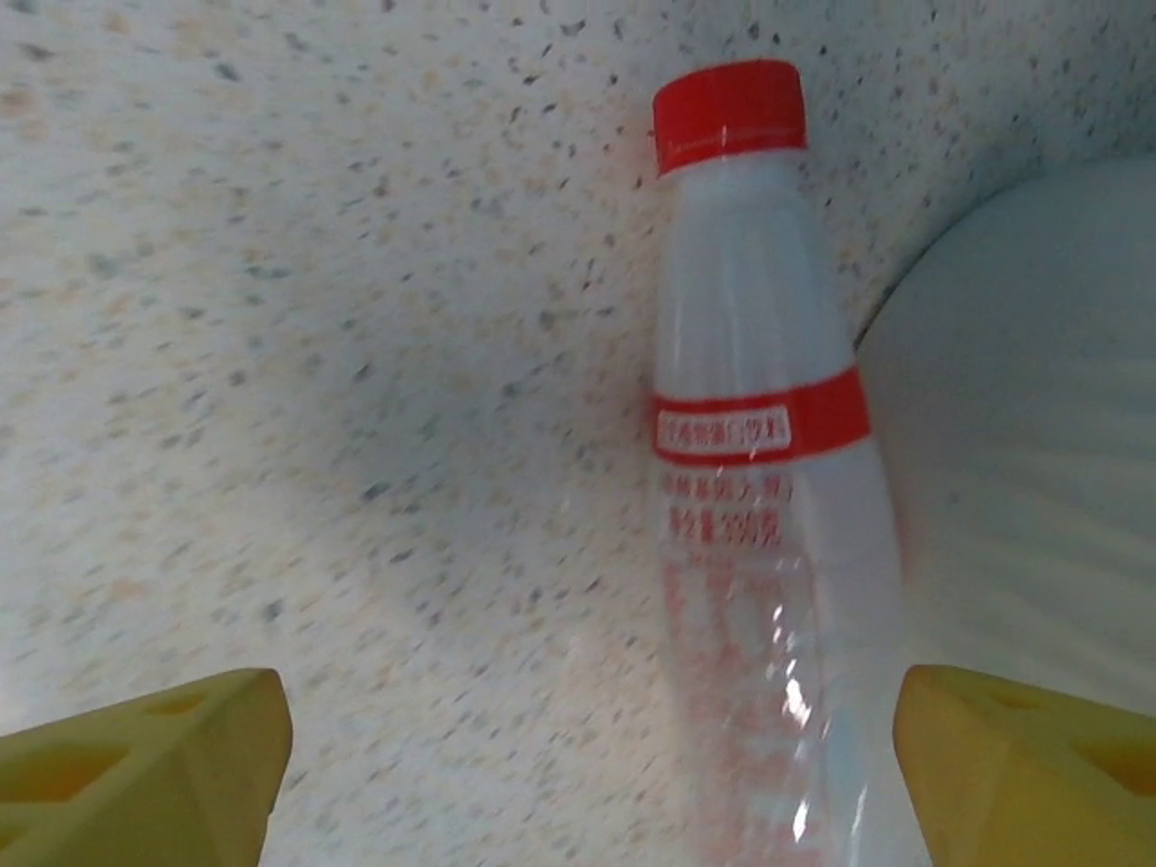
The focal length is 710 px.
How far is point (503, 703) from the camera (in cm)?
17.4
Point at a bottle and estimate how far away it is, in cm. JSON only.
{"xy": [777, 522], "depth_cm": 13.8}
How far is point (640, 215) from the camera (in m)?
0.159
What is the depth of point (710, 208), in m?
0.140
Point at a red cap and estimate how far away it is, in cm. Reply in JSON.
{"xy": [728, 109], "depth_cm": 13.3}
